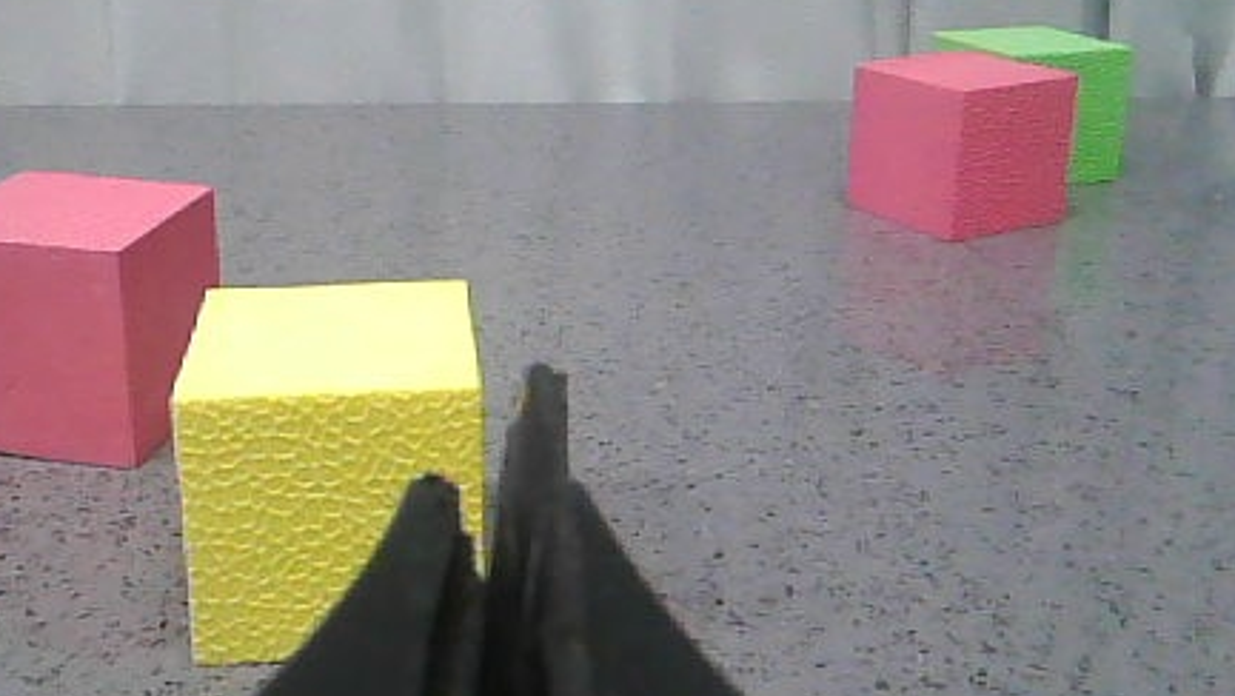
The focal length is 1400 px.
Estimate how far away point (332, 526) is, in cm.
27.8
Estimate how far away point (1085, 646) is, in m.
0.29
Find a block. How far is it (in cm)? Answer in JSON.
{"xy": [61, 283], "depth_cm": 35.3}
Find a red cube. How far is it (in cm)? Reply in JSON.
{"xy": [959, 138], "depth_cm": 52.8}
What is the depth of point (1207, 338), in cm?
44.9
